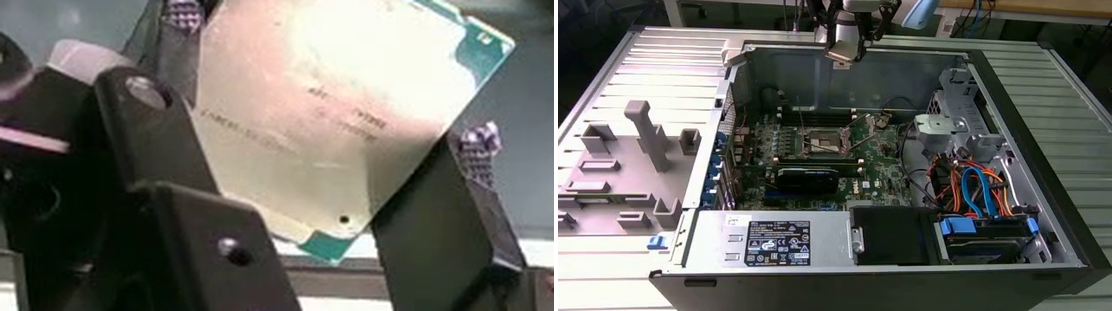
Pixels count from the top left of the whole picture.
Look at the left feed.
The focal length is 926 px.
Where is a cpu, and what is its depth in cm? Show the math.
Position in the image: (315, 100)
Edge pixels: (201, 29), (427, 155)
Apparent span = sqrt((427 - 201)^2 + (155 - 29)^2) = 259 px
Actual span ≈ 4.3 cm
Depth = focal length * actual span / apparent span = 926 * 4.3 / 259 = 15.4 cm
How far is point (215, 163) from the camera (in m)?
0.15
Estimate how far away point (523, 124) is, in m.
0.27
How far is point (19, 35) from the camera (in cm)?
29.3
